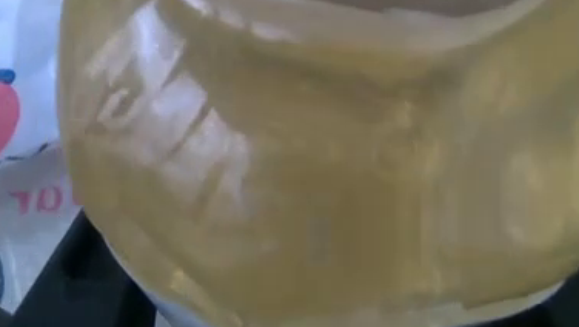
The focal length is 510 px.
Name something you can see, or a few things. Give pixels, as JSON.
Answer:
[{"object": "drink bottle", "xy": [358, 136]}]

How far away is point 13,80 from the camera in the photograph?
0.15 metres

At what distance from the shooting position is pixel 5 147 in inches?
6.07

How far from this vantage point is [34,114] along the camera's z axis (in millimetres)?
158

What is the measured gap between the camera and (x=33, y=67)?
15.7 cm

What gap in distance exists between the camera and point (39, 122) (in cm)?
15.9

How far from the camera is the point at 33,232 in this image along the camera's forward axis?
176 millimetres

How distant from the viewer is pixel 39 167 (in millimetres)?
174

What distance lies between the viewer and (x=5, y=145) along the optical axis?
154 mm
